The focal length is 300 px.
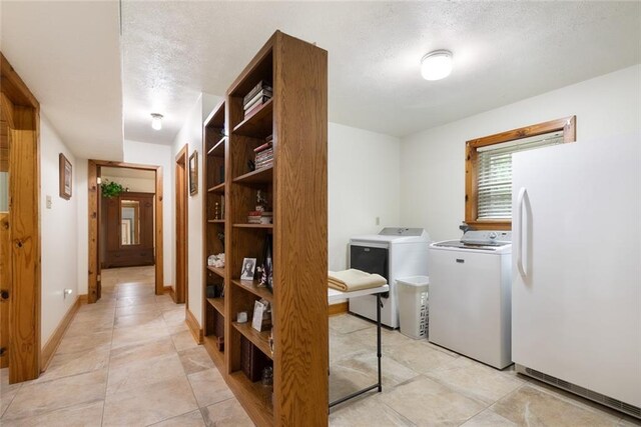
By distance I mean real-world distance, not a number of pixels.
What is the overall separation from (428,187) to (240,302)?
280 centimetres

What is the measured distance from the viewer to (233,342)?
212 centimetres

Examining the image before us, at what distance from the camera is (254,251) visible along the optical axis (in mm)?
2184

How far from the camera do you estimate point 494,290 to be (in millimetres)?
2395

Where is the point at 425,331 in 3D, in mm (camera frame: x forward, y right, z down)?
(3062, 1062, 1199)

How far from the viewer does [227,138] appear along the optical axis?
209 cm

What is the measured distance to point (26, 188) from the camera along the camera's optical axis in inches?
83.0

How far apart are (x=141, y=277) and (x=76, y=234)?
232cm

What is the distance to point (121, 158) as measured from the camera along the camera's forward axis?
4.15m

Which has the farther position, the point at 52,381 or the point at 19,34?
the point at 52,381

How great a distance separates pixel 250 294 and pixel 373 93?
2.12m

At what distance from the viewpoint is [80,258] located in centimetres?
415

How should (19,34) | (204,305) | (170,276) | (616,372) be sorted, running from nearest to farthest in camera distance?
(19,34)
(616,372)
(204,305)
(170,276)

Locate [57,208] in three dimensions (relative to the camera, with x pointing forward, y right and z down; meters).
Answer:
(2.92, -2.55, -0.05)

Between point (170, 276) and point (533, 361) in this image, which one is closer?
point (533, 361)

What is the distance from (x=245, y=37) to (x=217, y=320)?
2.26 metres

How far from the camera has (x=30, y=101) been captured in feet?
6.63

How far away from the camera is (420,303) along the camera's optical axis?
3014 millimetres

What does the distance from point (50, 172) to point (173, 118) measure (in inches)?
50.7

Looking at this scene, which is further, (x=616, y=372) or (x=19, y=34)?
(x=616, y=372)

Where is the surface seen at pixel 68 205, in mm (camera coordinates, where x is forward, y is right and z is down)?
(3463, -2890, -92)

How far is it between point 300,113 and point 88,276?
4.36m

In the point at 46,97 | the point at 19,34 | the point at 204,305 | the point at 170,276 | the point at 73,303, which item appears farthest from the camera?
the point at 170,276
